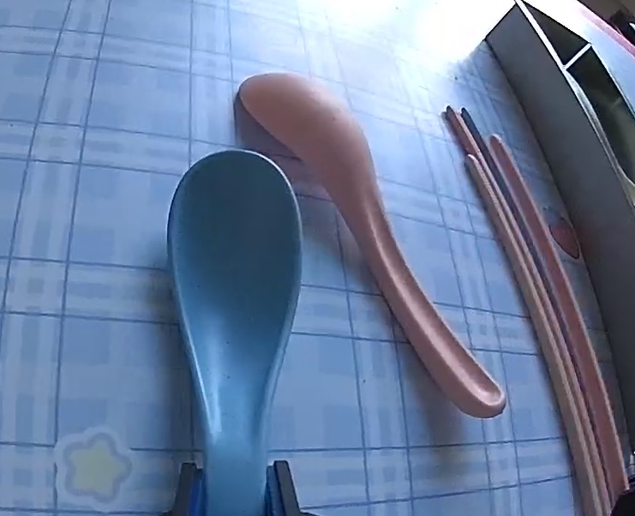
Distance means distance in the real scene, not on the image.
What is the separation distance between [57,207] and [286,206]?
0.215 feet

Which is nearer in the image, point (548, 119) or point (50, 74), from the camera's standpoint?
point (50, 74)

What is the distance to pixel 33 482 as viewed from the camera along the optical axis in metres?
0.103

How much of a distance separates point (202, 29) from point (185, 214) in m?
0.107

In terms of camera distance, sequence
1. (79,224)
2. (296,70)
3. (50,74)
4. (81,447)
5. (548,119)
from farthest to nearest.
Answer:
1. (548,119)
2. (296,70)
3. (50,74)
4. (79,224)
5. (81,447)

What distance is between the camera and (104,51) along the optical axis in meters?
0.176

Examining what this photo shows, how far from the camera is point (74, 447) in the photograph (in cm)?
11.2

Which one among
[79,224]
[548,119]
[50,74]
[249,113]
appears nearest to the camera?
[79,224]

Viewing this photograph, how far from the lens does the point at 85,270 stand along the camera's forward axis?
0.441ft

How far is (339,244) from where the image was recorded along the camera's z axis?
0.588ft

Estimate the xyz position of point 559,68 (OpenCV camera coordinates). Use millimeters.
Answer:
(140, -112, 268)

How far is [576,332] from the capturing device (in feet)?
0.697

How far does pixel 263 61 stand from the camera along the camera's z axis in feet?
0.688

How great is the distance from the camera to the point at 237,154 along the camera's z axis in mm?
146

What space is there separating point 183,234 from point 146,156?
0.130ft

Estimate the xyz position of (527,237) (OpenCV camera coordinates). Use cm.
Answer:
(9.7, -1.2, 23.1)

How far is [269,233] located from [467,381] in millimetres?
79

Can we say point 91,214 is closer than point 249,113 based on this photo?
Yes

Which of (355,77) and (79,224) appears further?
(355,77)

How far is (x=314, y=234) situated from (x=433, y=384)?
0.209ft

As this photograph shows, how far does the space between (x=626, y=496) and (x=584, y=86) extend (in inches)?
12.18

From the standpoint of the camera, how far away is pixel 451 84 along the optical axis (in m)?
0.272

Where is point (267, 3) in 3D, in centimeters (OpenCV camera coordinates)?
(-1.9, -12.5, 23.5)
